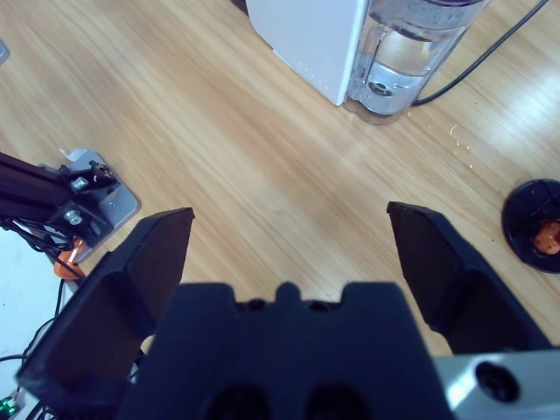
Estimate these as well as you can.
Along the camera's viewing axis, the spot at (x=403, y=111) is 12.4 inches out.
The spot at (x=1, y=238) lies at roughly 13.4 inches from the camera.
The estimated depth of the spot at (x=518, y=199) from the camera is 11.8 inches.
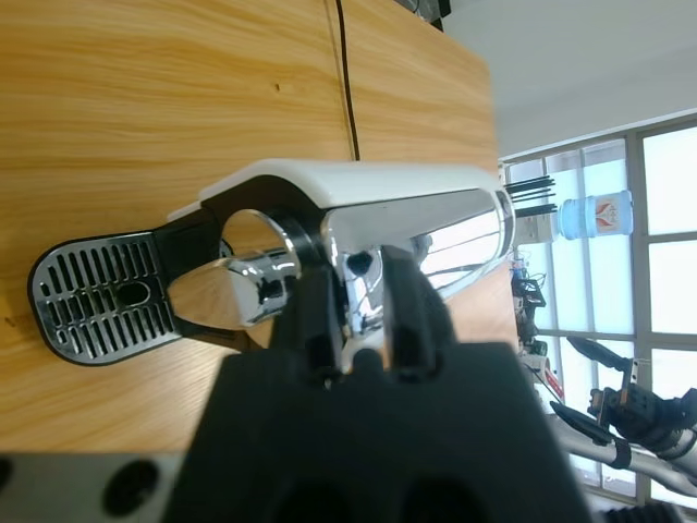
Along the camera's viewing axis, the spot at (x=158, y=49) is 10.4 inches out.
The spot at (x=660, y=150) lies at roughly 78.3 inches from the camera.
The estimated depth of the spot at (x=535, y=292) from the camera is 96.3 inches.
